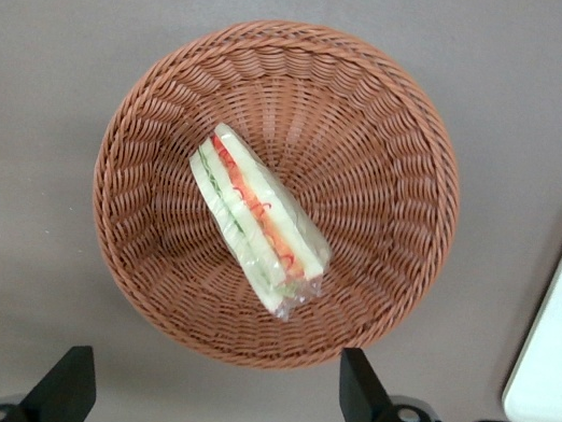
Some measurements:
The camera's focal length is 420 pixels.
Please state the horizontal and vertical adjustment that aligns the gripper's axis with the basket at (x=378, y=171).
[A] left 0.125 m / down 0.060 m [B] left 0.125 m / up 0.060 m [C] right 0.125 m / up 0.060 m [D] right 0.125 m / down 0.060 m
[C] right 0.125 m / up 0.060 m
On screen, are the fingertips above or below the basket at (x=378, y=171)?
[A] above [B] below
[B] below
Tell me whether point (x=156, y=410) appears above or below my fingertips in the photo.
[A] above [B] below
[B] below
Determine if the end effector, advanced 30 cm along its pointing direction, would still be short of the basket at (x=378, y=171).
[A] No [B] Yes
[A] No
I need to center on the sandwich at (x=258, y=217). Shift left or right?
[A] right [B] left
[A] right
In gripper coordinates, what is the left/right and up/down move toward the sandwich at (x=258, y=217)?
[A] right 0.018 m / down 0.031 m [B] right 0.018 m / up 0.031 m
[B] right 0.018 m / up 0.031 m
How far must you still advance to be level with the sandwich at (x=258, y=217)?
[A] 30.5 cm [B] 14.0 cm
[B] 14.0 cm
